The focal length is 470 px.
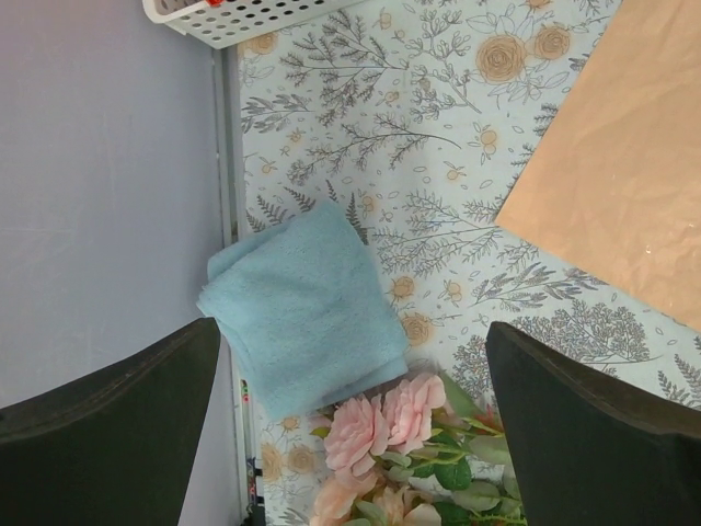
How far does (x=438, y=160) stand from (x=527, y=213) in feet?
0.29

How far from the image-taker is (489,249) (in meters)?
0.40

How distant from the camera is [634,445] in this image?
0.07 m

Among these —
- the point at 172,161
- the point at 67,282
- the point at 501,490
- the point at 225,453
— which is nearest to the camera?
the point at 67,282

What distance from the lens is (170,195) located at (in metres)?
0.43

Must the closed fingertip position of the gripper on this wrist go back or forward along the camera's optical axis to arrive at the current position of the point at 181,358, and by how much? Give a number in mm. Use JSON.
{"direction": "back", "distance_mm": 31}

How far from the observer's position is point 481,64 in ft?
1.29

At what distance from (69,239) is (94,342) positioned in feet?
0.25

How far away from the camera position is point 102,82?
0.37 meters

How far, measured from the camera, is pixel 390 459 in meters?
0.39

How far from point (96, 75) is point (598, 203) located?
0.40 metres

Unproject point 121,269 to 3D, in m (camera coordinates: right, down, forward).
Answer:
(-0.182, 0.005, 0.377)

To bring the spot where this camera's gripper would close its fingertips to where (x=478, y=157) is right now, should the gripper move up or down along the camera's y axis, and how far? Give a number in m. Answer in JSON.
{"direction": "up", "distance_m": 0.110}

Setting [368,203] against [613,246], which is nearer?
[613,246]

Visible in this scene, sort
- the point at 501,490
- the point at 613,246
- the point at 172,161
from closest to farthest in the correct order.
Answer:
the point at 613,246 < the point at 501,490 < the point at 172,161

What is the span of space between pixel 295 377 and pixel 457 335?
14.6cm

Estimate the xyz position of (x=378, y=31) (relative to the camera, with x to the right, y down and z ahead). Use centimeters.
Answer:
(2.5, -20.6, 41.9)

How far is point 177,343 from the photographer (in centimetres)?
12.0

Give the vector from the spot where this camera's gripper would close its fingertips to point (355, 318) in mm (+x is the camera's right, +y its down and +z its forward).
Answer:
(3, 27, 251)

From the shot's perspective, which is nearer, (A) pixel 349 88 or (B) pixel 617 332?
(B) pixel 617 332

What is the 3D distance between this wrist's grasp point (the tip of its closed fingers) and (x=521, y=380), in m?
0.05

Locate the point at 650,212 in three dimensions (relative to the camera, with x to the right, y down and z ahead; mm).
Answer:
(232, -39, 357)

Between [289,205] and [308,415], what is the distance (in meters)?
0.20

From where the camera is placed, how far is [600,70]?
0.37 m

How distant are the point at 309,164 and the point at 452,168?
0.436 feet

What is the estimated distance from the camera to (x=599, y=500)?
79mm
